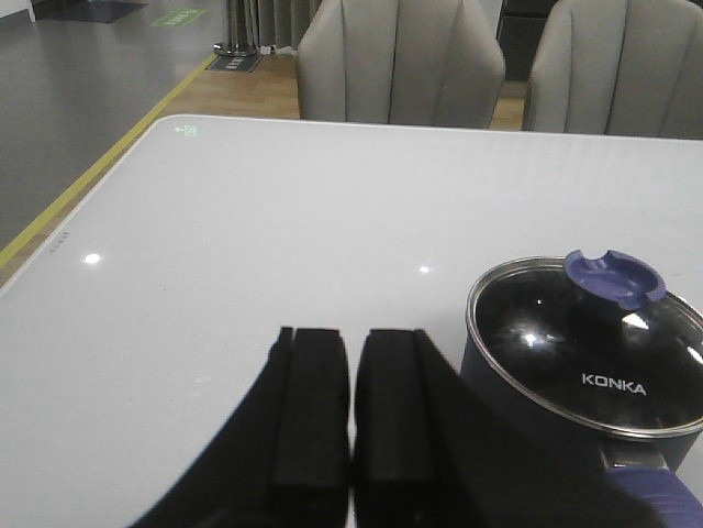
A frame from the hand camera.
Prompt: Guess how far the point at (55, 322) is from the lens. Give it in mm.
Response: 479 millimeters

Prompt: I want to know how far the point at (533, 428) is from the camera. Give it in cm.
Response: 33.5 centimeters

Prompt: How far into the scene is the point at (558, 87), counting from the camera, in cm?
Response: 124.1 centimeters

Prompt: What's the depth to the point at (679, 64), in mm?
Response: 1244 millimeters

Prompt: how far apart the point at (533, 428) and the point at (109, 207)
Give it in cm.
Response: 52.5 centimeters

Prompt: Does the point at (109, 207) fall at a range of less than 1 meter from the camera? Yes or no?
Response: Yes

